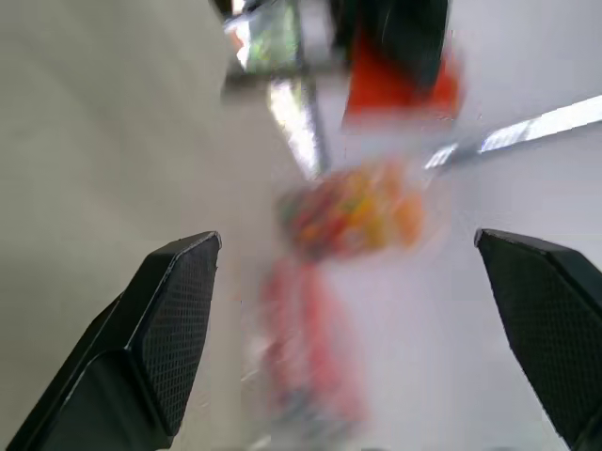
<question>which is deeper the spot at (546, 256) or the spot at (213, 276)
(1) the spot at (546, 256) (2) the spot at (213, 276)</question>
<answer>2</answer>
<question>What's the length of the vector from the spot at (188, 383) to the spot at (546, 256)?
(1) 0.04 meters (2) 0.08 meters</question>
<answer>2</answer>
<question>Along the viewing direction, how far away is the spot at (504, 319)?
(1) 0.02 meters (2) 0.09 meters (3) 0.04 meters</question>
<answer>2</answer>
